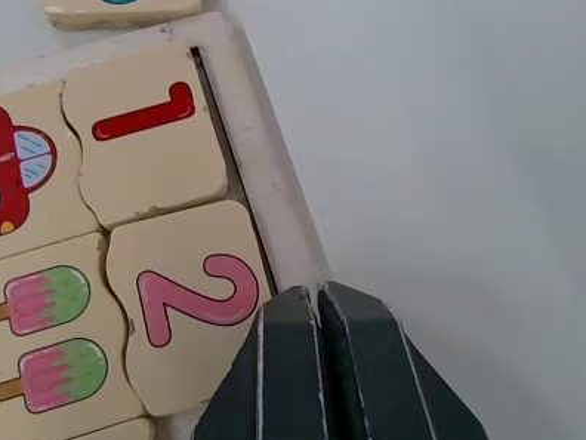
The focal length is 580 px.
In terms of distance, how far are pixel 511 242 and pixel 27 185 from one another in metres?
0.093

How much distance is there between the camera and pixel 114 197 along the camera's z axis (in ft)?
0.352

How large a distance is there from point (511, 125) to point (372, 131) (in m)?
0.028

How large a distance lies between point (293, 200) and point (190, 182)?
0.066ft

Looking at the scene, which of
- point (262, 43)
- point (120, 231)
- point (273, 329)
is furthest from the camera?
point (262, 43)

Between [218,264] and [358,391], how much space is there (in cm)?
4.3

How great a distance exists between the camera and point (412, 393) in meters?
0.070

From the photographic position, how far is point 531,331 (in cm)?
10.6

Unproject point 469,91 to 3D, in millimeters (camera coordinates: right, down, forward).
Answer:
(36, -26, 124)

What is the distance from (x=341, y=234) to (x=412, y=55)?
0.043 m

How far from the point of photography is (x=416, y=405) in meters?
0.068

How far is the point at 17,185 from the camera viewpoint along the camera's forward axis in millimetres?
108

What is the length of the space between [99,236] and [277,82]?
0.048 meters

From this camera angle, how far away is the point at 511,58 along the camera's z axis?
0.418ft

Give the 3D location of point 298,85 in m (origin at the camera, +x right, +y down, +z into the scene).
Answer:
(0.001, -0.028, 0.123)

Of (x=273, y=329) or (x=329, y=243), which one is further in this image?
(x=329, y=243)

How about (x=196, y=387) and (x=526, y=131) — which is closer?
(x=196, y=387)

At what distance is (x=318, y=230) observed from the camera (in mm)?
111

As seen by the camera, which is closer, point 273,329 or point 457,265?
point 273,329

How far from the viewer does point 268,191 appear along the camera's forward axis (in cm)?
11.2

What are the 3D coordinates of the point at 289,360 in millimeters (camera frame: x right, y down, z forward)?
(-1, 19, 76)

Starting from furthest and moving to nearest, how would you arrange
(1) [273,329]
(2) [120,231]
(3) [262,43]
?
(3) [262,43] → (2) [120,231] → (1) [273,329]

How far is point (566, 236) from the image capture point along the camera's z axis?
0.372ft
